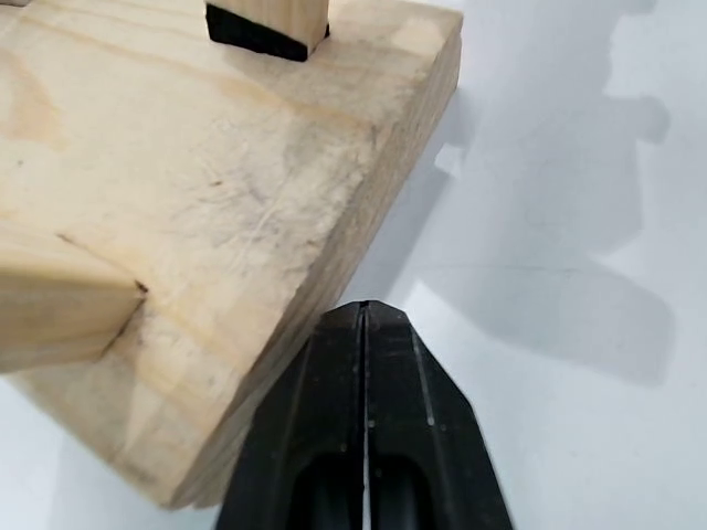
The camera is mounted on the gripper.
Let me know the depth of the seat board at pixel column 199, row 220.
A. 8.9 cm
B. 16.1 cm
A.
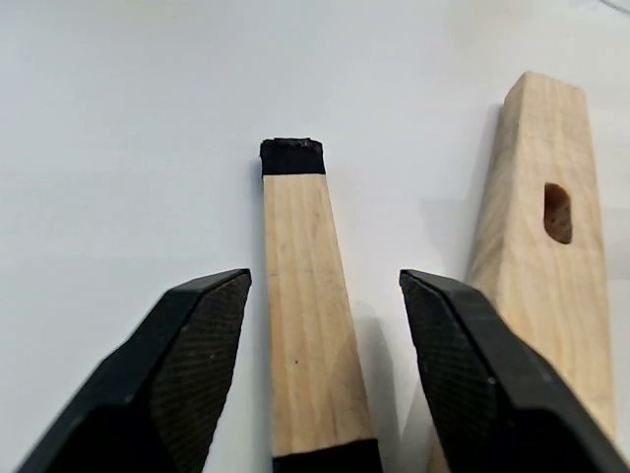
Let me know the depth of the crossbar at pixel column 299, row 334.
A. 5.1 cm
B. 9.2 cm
B.
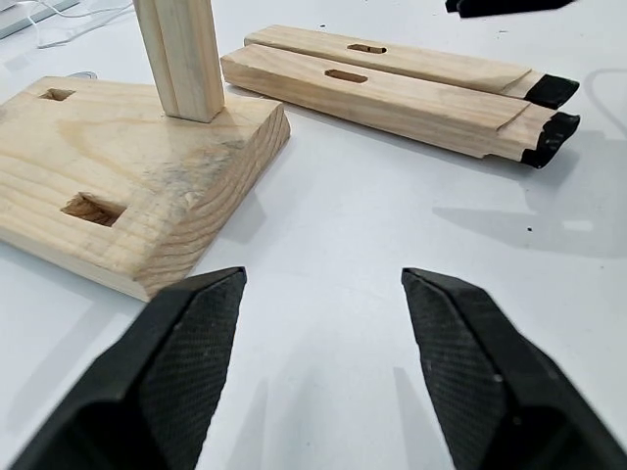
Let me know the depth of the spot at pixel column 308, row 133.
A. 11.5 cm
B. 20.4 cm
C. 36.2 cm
B.
